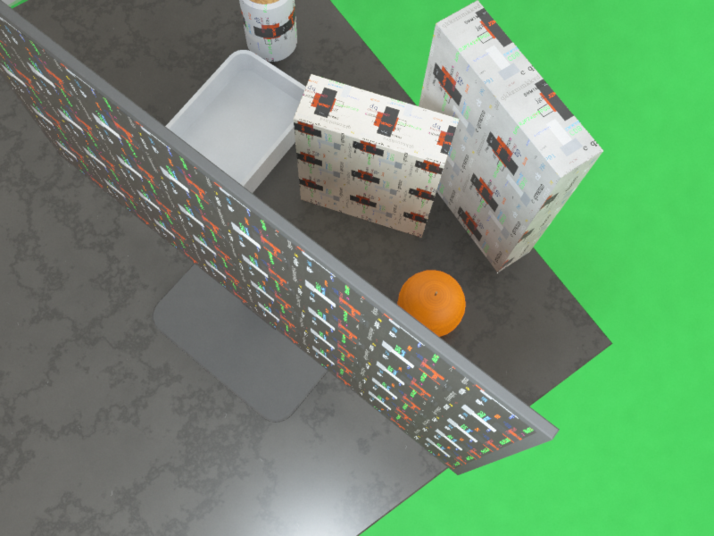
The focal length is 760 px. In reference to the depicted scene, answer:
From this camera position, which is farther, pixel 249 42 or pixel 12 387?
pixel 249 42

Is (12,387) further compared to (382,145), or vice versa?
(12,387)

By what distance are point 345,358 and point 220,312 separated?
28.3cm

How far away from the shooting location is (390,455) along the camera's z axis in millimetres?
908

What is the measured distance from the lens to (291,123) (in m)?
1.00

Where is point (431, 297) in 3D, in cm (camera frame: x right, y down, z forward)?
(8.8, 3.4, 89.3)

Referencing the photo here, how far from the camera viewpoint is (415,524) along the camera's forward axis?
1.66m

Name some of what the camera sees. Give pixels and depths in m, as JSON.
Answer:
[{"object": "box", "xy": [369, 154], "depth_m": 0.825}, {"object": "tray", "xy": [242, 117], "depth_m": 1.042}, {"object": "monitor", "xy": [261, 275], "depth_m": 0.670}]

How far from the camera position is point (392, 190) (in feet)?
2.93

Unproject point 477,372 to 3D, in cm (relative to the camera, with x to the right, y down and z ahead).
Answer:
(7.6, 6.6, 47.9)

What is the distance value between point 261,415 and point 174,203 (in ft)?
1.10

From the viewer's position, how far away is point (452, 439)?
678 millimetres

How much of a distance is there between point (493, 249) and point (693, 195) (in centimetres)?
120.1

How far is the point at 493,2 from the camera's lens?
2.10 meters

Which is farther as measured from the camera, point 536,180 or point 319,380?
point 319,380

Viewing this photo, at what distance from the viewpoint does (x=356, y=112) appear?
811 mm

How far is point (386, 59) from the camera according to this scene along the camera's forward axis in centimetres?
202.7

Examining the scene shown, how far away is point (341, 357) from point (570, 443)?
115.5cm
